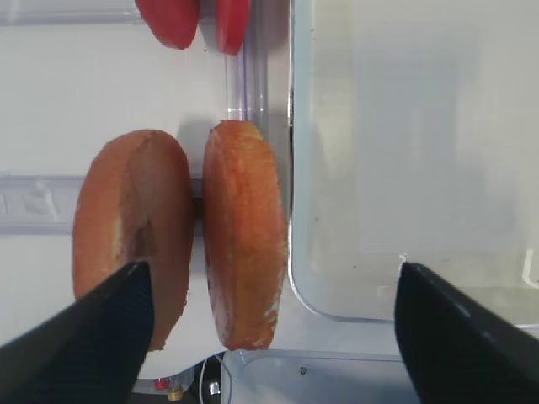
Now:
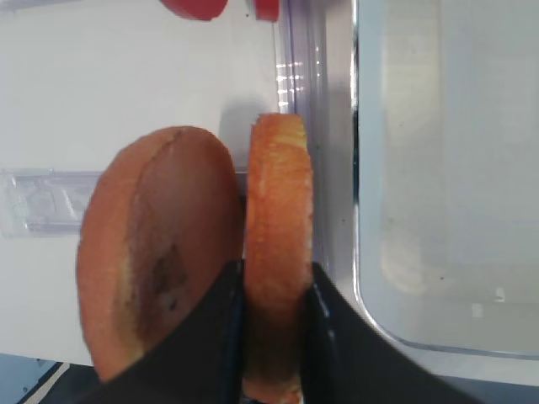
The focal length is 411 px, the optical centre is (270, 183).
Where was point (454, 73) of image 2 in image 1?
[361, 105]
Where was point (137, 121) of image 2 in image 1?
[101, 132]
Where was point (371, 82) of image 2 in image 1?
[302, 108]
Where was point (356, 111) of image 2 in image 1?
[291, 127]
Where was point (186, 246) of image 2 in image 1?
[157, 224]
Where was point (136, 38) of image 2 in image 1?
[106, 60]
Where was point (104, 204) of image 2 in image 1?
[100, 180]
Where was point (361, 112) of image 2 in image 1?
[295, 128]
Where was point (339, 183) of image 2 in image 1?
hidden
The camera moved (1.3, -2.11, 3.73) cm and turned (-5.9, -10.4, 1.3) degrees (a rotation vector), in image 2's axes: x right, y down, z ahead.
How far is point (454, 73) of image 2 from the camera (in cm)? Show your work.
In image 1: (361, 105)
Lens distortion: small
Corrected for the turn = (361, 105) rotated by (5.9, 10.4, -1.3) degrees = (445, 51)
Parallax in y = 51 - 73 = -22 px
Pixels from centre = 51 - 183 = -132 px
Depth = (focal length · move down - pixels from centre · move ahead) / parallax = (411 · (-2.11) - (-132) · 3.73) / (-22) = (-867.21 - (-492.36)) / (-22) = -374.85 / (-22) = 17.0 cm
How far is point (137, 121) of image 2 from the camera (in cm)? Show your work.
In image 1: (101, 132)
Lens distortion: small
Corrected for the turn = (101, 132) rotated by (5.9, 10.4, -1.3) degrees = (179, 95)
Parallax in x = 179 - 137 = 42 px
Pixels from centre = 179 - 270 = -91 px
Depth = (focal length · move right - pixels from centre · move ahead) / parallax = (411 · 1.3 - (-91) · 3.73) / 42 = (534.3 - (-339.43)) / 42 = 873.73 / 42 = 20.8 cm
